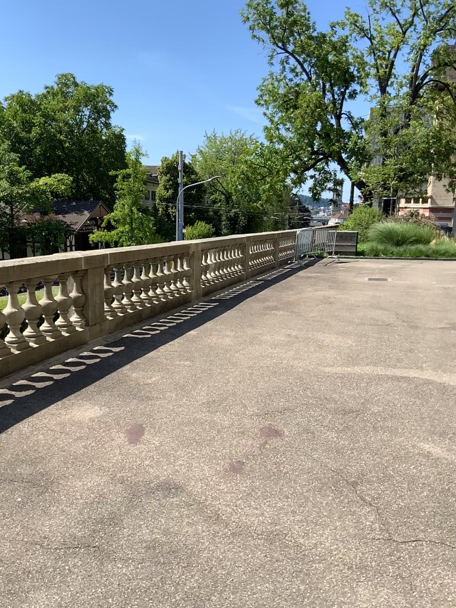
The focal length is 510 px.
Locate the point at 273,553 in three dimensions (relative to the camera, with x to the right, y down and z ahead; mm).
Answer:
(207, 1150, 2271)

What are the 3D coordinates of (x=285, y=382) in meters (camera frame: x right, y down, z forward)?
(0.54, 0.79, 4.67)

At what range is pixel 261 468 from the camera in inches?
120

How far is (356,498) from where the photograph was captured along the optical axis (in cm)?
271

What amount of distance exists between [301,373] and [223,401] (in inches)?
40.9

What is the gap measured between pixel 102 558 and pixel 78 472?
84 cm

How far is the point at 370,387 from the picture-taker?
4430 mm

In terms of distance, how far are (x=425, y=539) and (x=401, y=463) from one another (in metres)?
0.76

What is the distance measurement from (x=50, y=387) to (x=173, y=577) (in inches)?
111

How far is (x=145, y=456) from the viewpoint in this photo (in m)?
3.21

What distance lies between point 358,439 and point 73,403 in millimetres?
2291

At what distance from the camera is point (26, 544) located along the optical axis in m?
2.37

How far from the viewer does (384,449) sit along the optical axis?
3293 millimetres

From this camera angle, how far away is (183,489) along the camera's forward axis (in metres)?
2.82

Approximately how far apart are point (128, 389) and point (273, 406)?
134 cm

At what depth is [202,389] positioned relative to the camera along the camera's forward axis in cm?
452

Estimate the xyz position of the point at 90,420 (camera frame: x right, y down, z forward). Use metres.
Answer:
(-1.03, 0.93, 3.81)

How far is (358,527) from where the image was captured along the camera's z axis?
245 centimetres
